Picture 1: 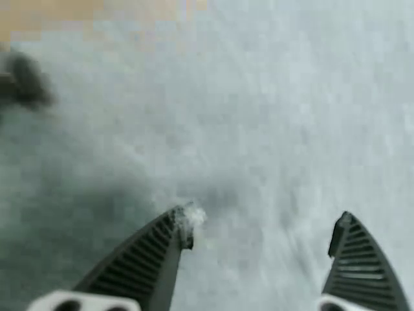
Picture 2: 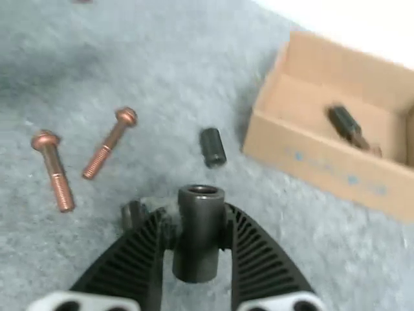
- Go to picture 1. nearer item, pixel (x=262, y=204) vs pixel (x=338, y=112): pixel (x=262, y=204)
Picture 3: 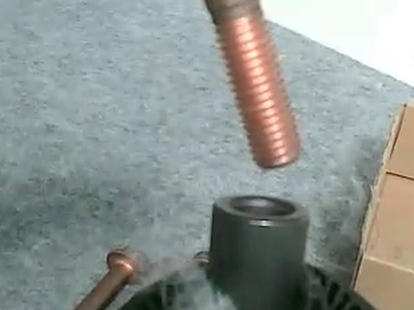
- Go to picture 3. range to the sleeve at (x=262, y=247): 10.7 centimeters
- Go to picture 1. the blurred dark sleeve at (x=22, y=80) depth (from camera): 19.8 centimeters
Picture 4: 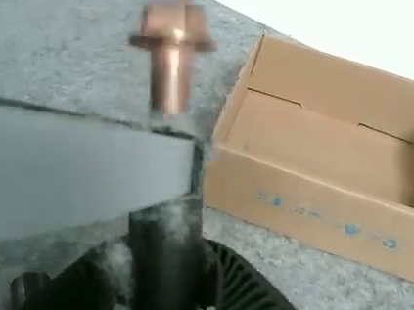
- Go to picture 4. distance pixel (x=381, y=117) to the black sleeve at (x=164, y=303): 30.6 centimeters
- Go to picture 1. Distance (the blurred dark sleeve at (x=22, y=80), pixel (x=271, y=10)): 19.4 centimeters
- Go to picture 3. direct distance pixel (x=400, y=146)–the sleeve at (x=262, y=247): 29.2 centimeters
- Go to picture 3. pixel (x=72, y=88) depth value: 41.9 centimeters
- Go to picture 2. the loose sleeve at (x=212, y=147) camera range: 24.7 centimeters
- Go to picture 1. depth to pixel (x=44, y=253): 16.3 centimeters
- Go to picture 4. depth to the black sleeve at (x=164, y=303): 10.5 centimeters
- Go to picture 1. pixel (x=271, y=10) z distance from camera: 24.1 centimeters
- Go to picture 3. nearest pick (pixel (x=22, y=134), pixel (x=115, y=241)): pixel (x=115, y=241)
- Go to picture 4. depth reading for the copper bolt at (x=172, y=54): 10.1 centimeters
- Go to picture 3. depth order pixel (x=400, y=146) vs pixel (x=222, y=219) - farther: pixel (x=400, y=146)
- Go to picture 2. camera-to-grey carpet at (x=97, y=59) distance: 31.8 centimeters
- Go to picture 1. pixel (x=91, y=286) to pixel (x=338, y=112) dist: 19.6 centimeters
